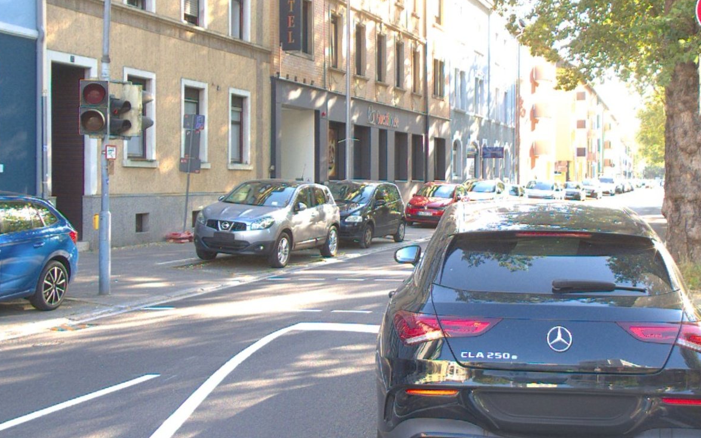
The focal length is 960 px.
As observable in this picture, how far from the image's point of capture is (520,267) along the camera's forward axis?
4.57 m

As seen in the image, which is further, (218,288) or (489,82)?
(489,82)

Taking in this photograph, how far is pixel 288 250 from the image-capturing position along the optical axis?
745 inches

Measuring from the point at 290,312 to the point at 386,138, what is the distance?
90.5ft

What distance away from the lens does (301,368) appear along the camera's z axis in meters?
8.21

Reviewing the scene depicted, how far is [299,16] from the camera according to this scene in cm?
2888

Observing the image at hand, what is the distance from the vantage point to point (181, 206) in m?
23.9

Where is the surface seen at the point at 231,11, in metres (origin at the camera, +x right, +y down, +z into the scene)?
(-3.25, -5.42, 26.47)

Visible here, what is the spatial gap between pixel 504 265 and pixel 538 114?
70.9m

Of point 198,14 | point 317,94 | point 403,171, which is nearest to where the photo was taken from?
point 198,14

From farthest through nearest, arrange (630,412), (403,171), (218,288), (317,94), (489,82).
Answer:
(489,82)
(403,171)
(317,94)
(218,288)
(630,412)

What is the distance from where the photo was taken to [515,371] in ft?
14.1

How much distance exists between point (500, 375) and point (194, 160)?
64.6ft

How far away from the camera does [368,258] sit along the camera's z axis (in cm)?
2072

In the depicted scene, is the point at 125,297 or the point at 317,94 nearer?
the point at 125,297

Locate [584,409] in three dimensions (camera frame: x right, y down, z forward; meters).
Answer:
(1.01, 0.78, 4.14)

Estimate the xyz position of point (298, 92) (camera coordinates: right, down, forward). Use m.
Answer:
(-1.62, -3.78, 30.15)

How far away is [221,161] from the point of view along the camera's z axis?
25990mm

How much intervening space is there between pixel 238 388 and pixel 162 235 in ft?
52.8

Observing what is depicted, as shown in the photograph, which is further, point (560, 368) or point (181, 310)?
point (181, 310)

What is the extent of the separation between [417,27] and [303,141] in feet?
44.2

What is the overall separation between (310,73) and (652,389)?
27.7 m

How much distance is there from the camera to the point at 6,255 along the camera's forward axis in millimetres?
11818
